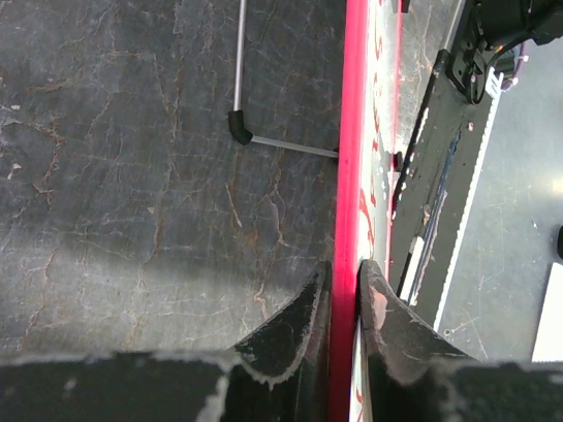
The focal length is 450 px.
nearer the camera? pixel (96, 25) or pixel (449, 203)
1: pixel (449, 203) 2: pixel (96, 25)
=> 2
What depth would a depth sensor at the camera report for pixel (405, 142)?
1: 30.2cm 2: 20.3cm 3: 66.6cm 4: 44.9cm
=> 4
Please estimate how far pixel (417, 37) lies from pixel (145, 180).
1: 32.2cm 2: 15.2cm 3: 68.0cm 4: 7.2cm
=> 1
